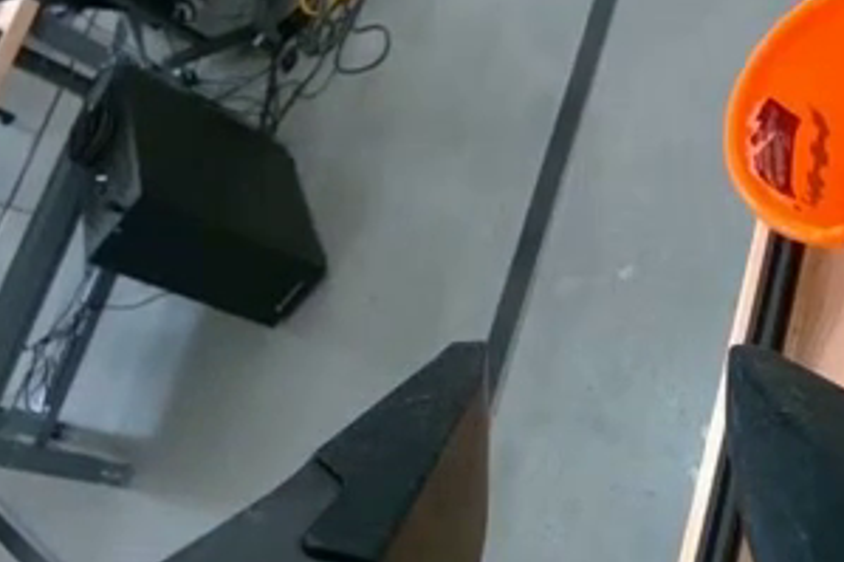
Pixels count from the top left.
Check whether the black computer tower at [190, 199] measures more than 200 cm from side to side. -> no
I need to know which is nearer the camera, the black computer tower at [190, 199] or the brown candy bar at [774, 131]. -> the brown candy bar
